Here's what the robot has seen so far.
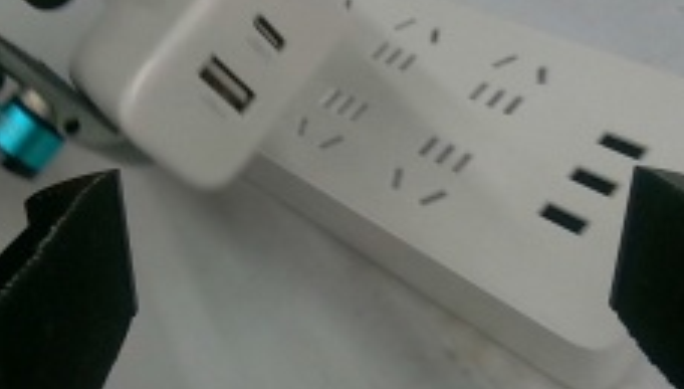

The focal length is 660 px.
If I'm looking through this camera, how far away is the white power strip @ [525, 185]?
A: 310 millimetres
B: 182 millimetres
B

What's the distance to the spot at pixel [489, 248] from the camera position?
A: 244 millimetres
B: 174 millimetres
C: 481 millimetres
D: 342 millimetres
B

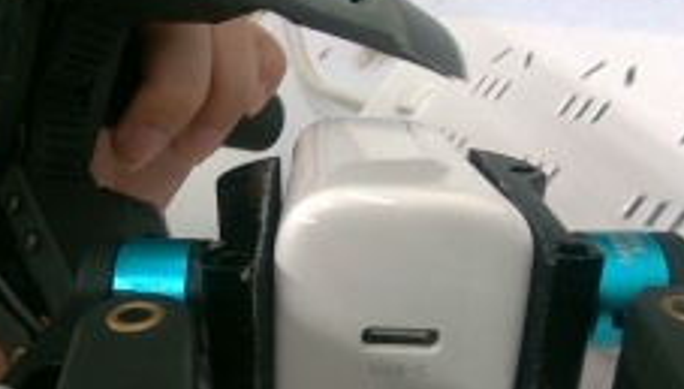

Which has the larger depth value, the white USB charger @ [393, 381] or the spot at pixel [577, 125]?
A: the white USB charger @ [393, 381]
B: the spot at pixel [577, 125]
B

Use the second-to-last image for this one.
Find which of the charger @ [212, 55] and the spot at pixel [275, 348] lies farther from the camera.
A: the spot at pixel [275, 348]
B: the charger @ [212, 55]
A

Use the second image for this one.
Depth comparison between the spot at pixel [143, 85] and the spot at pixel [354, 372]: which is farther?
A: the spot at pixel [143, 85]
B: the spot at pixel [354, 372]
A

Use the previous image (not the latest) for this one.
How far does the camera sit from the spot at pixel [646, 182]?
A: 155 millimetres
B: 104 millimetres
B

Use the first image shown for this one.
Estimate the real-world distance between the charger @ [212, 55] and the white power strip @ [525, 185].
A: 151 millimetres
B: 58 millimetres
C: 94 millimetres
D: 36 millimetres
C

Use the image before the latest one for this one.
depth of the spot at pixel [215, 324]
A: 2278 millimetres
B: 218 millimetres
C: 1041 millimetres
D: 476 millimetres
B

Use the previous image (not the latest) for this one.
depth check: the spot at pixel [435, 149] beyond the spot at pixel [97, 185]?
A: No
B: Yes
B

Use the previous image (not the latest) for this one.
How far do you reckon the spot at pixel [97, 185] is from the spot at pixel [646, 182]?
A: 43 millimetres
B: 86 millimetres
B

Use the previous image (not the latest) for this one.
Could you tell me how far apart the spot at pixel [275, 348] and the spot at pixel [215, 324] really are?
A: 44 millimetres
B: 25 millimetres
B

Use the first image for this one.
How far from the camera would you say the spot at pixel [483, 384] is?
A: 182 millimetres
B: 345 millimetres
A

